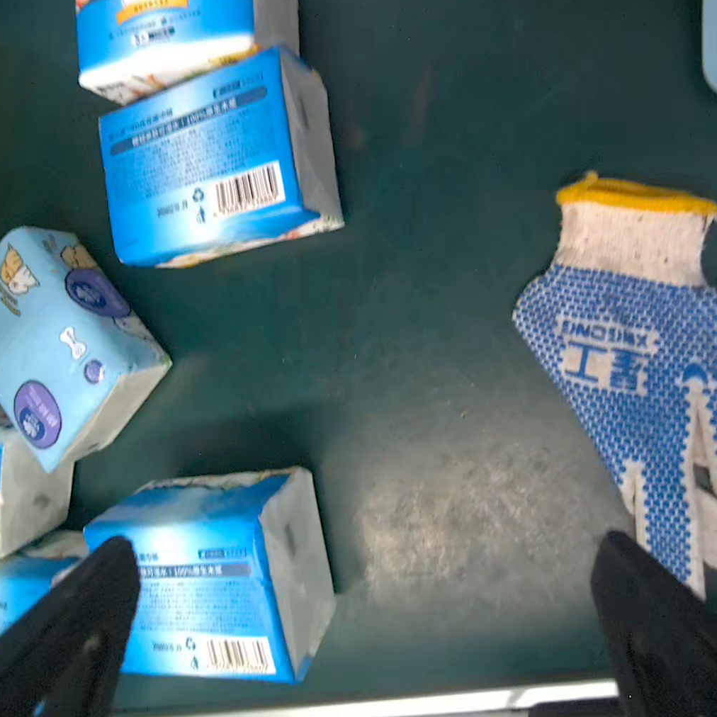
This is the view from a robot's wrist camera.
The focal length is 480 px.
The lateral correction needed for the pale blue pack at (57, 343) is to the left.
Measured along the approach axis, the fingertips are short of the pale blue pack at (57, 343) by 22 cm.
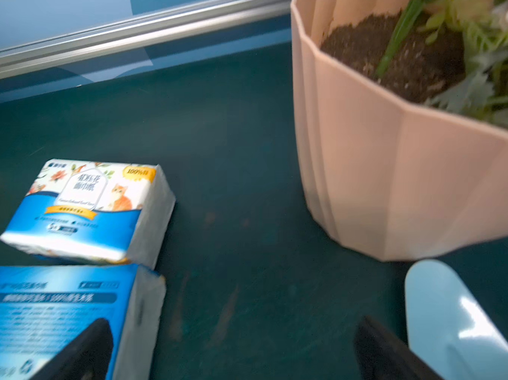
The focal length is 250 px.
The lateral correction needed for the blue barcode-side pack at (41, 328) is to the left.
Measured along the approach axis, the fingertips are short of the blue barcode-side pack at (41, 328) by 6 cm.
